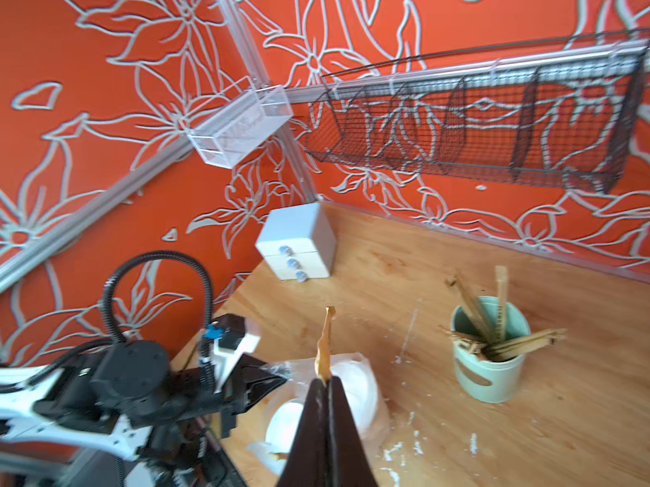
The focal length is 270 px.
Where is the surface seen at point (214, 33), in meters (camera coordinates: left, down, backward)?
(0.303, -0.537, -0.738)

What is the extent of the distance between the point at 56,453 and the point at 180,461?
1.327 feet

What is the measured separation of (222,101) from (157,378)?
2.378 feet

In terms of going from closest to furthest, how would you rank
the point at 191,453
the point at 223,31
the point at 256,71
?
the point at 191,453, the point at 223,31, the point at 256,71

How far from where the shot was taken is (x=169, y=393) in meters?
0.34

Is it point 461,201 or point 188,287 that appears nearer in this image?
point 461,201

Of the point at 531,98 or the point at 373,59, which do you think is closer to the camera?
the point at 531,98

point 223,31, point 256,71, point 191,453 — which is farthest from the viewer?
point 256,71

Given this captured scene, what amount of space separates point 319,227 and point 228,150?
0.987 feet

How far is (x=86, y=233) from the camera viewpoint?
2.080 feet

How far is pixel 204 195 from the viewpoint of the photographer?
0.82 meters

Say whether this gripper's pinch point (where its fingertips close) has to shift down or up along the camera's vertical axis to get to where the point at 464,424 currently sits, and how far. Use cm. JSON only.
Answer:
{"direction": "down", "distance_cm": 24.7}

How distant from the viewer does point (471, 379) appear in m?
0.46

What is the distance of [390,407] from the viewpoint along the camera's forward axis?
1.770 feet

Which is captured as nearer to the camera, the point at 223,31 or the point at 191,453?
the point at 191,453

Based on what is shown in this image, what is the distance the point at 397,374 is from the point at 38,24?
94.2 centimetres

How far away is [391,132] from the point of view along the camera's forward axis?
69.4cm

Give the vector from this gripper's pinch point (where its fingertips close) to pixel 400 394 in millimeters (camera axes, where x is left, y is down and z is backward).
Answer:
(-149, 231, -452)

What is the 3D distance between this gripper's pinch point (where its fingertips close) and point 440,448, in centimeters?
50.7

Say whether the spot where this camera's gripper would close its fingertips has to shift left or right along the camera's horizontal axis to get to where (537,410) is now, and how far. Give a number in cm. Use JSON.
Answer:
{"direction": "right", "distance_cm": 35.5}

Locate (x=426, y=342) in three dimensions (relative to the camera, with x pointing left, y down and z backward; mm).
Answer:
(-220, 200, -593)

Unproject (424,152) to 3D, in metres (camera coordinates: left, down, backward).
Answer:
(-0.247, -0.211, -0.672)

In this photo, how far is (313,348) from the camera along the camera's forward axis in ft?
2.24

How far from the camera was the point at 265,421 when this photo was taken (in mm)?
606

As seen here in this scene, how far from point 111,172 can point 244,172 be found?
0.36m

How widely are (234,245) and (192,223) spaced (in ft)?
0.53

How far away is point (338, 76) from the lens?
0.69 meters
